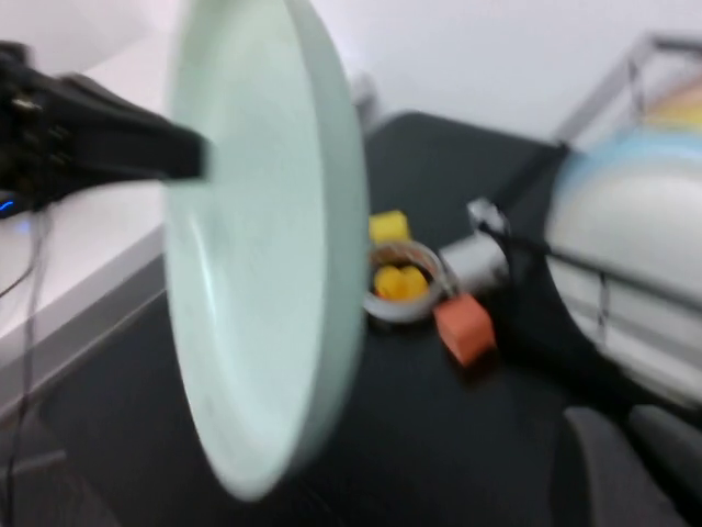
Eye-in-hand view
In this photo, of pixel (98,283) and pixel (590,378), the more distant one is pixel (98,283).
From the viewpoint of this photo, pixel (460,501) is 49 centimeters away.
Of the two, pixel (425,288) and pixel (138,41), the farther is pixel (138,41).
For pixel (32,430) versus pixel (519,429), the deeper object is pixel (32,430).
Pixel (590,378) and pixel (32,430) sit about 56 centimeters from each other.
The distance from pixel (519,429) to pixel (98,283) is 54 centimeters.
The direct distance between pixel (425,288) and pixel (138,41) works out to 95 centimeters.
